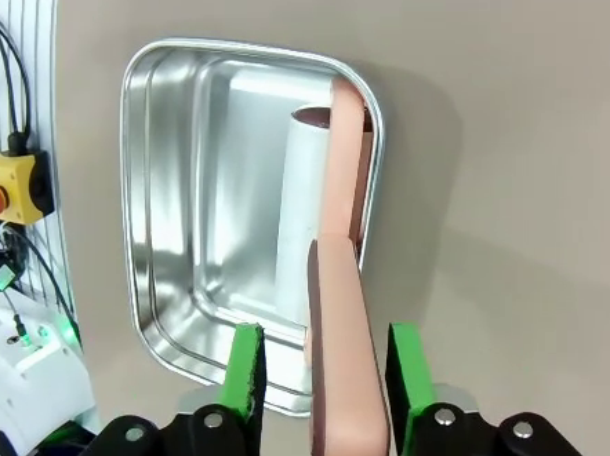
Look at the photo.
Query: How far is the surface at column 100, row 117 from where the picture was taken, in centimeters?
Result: It's about 30.7 centimeters away.
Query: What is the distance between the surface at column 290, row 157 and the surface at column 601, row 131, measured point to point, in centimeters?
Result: Just about 14.4 centimeters.
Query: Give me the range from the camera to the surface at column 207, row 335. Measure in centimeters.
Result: 30.5 centimeters.
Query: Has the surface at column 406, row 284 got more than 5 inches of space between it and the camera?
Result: yes
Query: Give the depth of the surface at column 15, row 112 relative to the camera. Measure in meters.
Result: It's 0.547 meters away.
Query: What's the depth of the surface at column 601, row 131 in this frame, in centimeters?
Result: I'd say 20.0 centimeters.
